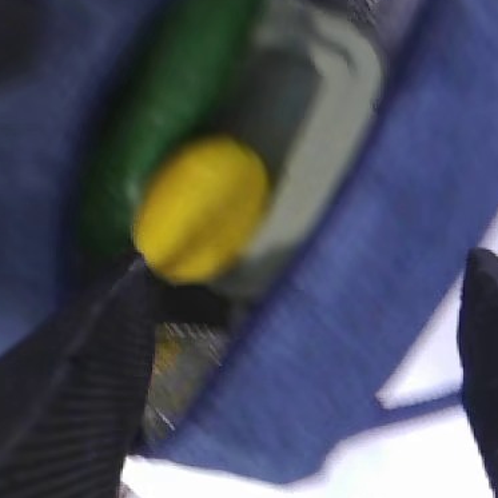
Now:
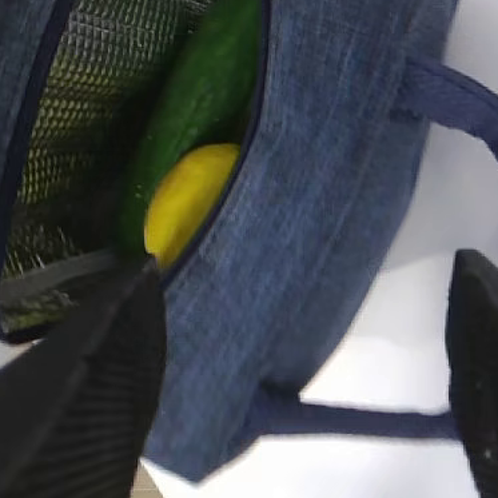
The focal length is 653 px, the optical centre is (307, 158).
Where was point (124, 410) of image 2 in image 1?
on the gripper
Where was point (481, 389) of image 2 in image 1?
on the gripper
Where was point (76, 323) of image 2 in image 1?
on the gripper
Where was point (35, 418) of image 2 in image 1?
on the gripper
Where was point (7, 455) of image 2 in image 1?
on the gripper
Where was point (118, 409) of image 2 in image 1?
on the gripper
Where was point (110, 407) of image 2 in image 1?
on the gripper
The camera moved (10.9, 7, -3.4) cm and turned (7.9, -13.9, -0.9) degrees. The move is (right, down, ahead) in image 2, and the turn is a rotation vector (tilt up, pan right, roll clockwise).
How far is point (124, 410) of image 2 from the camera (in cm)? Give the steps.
In image 1: it moves with the camera, so can't triangulate
Estimated depth ≈ 9.8 cm
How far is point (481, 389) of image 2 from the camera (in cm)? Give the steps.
In image 1: it moves with the camera, so can't triangulate
Estimated depth ≈ 10.2 cm
